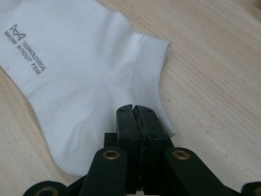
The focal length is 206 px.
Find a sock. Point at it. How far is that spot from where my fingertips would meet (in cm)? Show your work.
Where the fingertips would meet: at (131, 121), depth ≈ 11.2 cm
Sock: at (72, 67), depth ≈ 13.1 cm
Ahead = object depth - fingertip depth = 13.1 - 11.2 = 1.9 cm
Right of the fingertips ≈ -3.7 cm
Down from the fingertips ≈ -3.3 cm
Straight-line distance = sqrt(ahead^2 + right^2 + down^2) = sqrt(1.9^2 + (-3.7)^2 + (-3.3)^2) = 5.3 cm
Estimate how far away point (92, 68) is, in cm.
13.0
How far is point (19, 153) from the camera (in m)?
0.11
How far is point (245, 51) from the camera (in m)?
0.13
